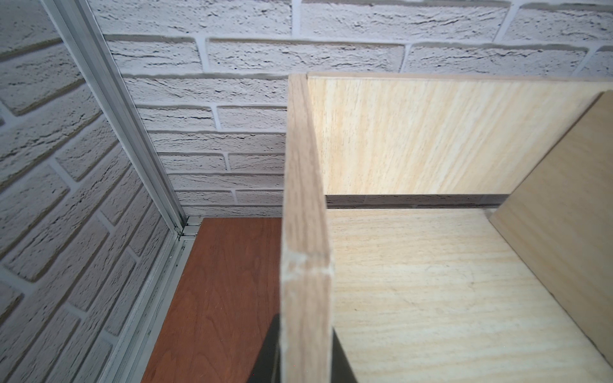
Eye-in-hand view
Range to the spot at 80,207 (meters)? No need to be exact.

0.31 m

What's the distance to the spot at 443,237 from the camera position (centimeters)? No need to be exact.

19 cm

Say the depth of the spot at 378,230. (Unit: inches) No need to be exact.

8 in

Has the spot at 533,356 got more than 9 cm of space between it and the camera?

yes

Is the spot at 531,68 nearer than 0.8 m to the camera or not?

yes

